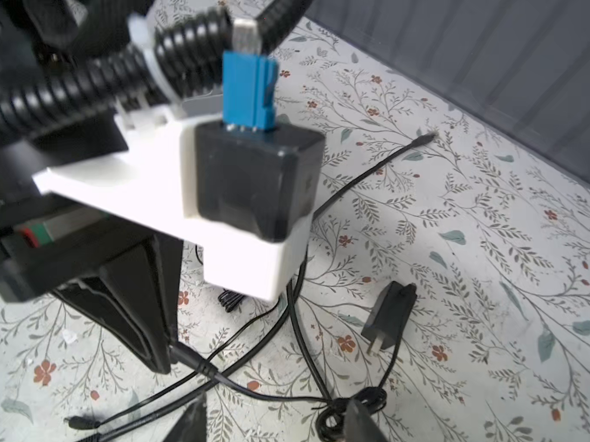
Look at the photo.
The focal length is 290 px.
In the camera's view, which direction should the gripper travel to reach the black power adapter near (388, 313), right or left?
right
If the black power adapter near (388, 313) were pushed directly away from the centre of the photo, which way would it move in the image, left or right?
right
